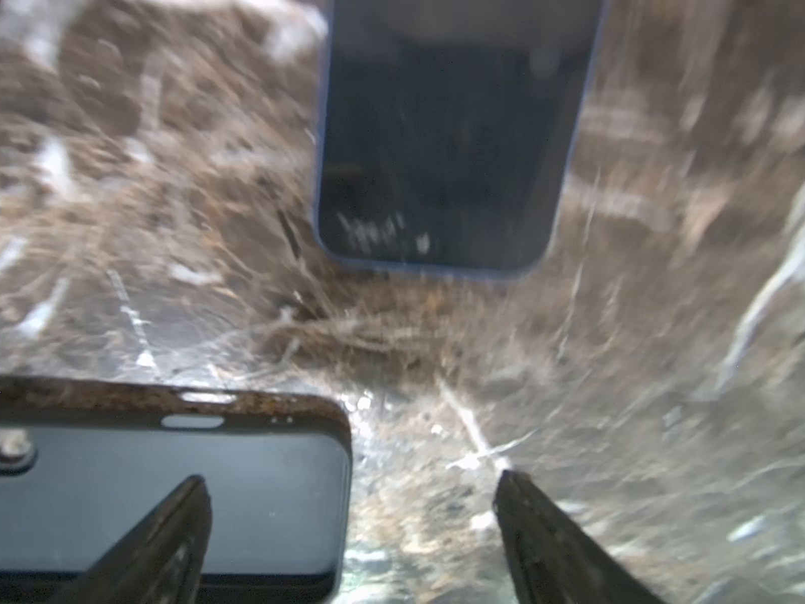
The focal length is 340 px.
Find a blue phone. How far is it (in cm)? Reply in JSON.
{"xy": [443, 136], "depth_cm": 9.3}
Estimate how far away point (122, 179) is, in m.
0.098
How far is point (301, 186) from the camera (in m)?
0.101
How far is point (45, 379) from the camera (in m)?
0.111
